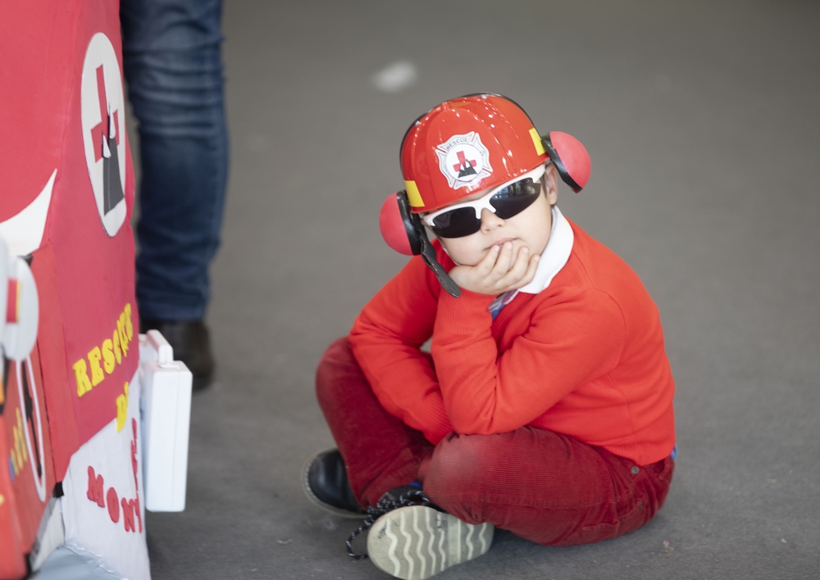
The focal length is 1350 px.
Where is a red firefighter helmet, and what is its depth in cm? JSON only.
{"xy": [466, 149], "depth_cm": 164.3}
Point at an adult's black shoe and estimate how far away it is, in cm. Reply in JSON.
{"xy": [187, 346], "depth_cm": 224.9}
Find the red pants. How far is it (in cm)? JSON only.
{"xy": [489, 468], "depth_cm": 168.1}
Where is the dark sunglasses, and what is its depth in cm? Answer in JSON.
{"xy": [490, 201], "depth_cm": 165.3}
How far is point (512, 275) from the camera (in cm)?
165.7
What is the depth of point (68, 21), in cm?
150.6
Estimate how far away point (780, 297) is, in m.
2.56
